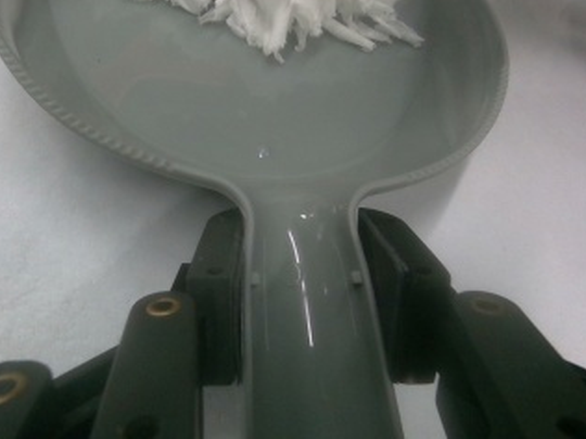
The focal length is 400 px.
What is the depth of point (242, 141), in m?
0.133
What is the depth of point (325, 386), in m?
0.072
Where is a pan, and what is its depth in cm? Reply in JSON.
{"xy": [316, 130], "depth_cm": 14.3}
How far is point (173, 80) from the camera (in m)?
0.145
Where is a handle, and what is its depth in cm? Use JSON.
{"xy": [319, 391], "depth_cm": 7.2}
